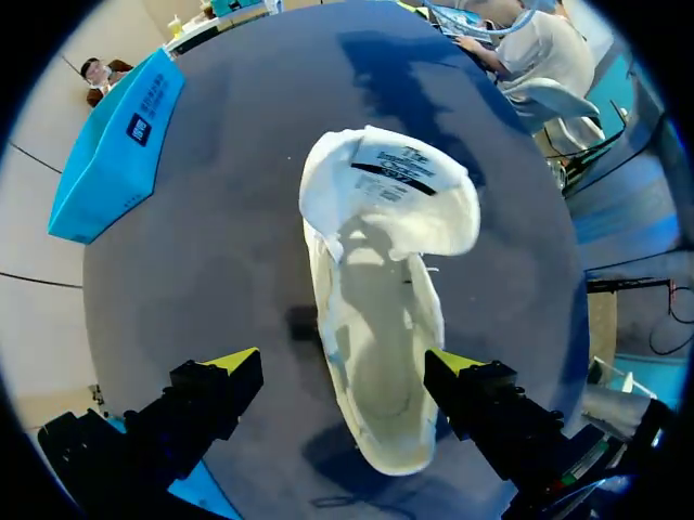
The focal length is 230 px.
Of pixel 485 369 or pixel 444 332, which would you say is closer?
pixel 485 369

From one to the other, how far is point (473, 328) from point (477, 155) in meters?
0.220

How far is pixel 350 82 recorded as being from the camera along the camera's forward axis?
27.2cm

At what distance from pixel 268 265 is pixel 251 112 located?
247 mm

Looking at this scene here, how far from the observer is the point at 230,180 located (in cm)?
25.6

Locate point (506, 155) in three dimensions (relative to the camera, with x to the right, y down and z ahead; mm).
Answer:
(232, -158, 241)

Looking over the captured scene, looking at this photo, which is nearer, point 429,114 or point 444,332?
point 444,332

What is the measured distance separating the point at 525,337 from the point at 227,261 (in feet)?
1.214

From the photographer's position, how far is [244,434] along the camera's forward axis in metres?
0.209

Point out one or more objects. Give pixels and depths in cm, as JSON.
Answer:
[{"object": "shoe", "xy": [380, 314], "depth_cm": 21.6}]

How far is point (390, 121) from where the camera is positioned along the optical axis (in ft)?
0.838

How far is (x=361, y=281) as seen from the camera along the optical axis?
22.1 cm

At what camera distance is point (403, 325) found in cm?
21.3

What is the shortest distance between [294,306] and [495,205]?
26.3 cm

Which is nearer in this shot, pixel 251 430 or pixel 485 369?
pixel 485 369

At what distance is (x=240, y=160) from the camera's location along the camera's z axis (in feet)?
0.851

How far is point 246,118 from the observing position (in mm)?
271

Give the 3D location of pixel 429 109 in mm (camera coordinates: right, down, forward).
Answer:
(121, -222, 256)
